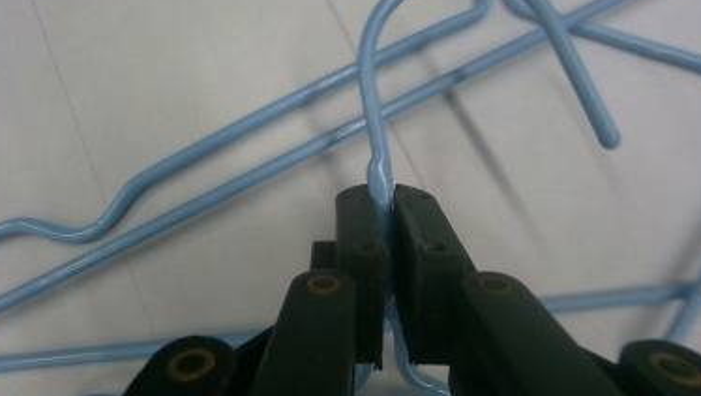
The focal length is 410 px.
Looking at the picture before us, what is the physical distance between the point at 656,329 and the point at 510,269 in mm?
48

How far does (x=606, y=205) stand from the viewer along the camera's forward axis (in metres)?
0.133

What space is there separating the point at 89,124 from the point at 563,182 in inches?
6.08

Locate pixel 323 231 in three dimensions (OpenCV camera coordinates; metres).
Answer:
(-0.008, 0.010, 0.127)

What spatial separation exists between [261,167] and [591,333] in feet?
0.374

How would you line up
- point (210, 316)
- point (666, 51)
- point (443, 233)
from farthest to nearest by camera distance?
point (666, 51)
point (210, 316)
point (443, 233)

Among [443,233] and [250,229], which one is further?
[250,229]

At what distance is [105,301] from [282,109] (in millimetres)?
79

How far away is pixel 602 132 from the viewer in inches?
5.31

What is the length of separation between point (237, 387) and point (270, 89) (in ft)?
0.329

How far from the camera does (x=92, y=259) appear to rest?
0.121m

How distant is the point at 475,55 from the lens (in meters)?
0.140

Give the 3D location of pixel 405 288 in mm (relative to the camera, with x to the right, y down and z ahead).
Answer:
(11, 18, 83)

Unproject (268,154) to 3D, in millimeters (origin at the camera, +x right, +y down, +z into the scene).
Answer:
(-26, -14, 130)

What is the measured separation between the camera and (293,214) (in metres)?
0.127

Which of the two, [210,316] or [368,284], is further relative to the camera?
[210,316]

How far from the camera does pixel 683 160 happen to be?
5.38 inches

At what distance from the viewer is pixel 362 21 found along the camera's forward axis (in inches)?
5.52

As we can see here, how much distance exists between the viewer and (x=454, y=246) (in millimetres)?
77

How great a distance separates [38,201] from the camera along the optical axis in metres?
0.124

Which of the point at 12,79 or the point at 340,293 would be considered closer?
the point at 340,293

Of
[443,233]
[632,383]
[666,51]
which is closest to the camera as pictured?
[632,383]
